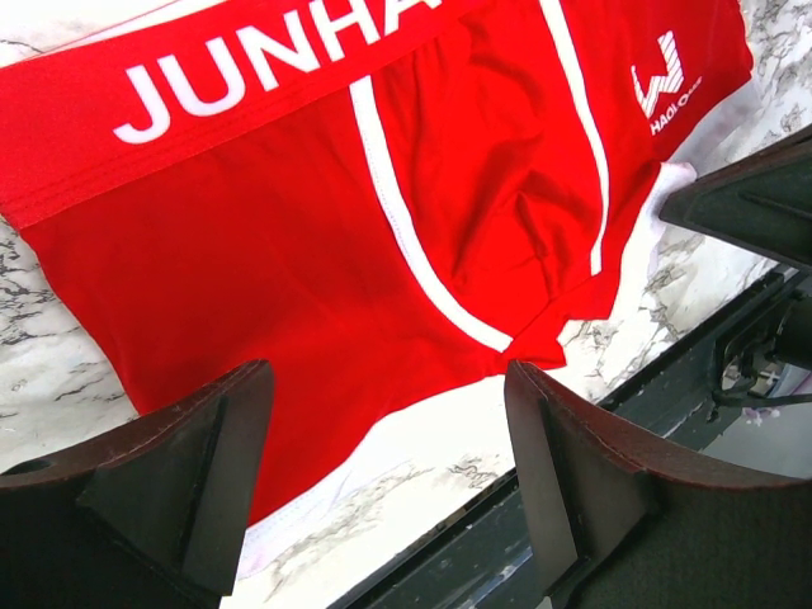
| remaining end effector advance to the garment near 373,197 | 7.2 centimetres |
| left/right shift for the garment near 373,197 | left 0.7 centimetres |
